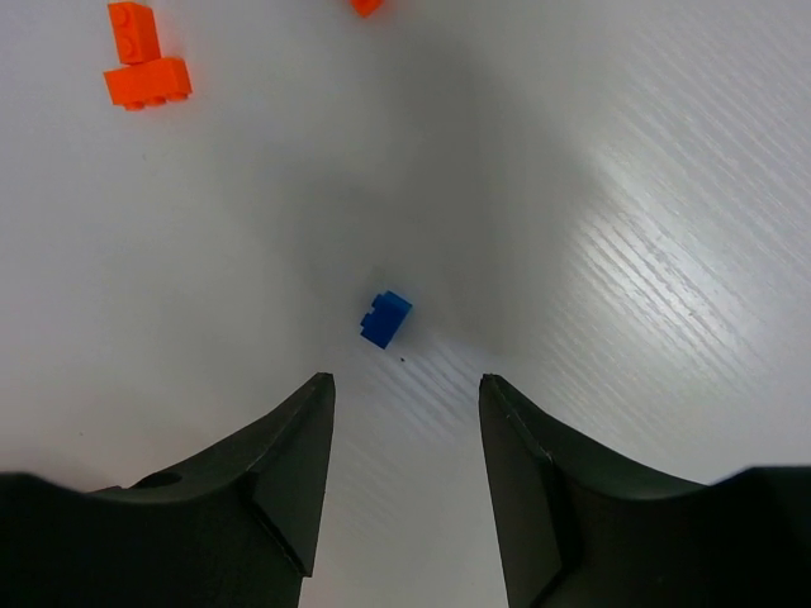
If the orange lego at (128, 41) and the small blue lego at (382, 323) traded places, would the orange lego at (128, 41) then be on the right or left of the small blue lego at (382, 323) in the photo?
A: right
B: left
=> A: right
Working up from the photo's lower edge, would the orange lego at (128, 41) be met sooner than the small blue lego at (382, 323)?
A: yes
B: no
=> B: no
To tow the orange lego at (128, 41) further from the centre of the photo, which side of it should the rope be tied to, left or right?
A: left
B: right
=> A: left
